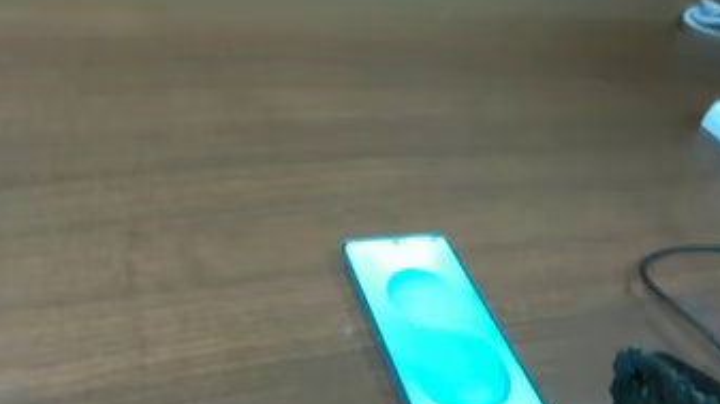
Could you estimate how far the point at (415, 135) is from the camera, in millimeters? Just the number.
544
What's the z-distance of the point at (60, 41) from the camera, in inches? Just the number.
20.9
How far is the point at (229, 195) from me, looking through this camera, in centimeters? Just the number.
43.8
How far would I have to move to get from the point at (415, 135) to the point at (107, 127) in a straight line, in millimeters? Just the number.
231
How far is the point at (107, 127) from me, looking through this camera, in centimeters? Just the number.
46.3
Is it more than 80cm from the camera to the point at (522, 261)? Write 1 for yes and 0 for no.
0
